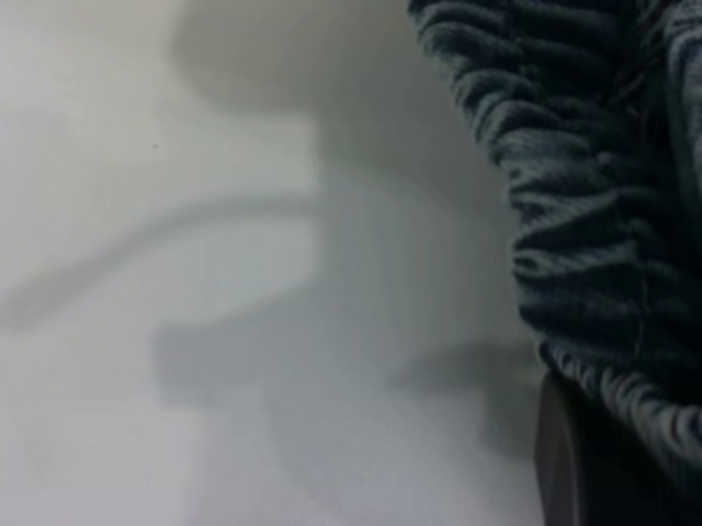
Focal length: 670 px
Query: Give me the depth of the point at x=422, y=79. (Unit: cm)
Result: 15.2
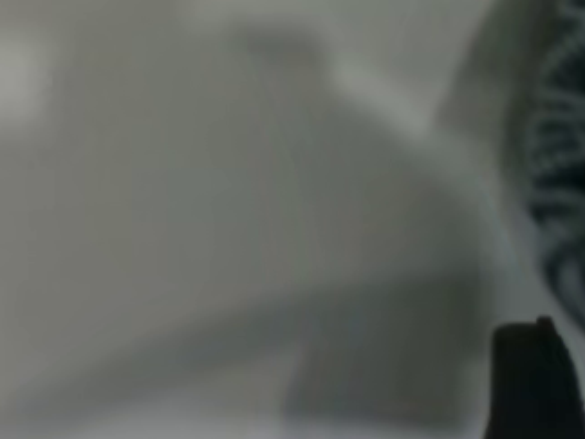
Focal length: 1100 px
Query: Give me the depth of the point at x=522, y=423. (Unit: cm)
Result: 10.2
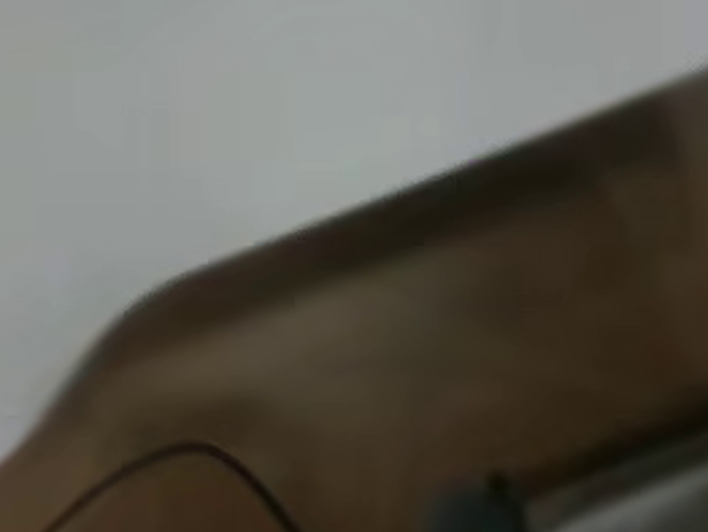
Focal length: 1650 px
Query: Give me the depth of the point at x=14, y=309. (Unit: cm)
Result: 33.7
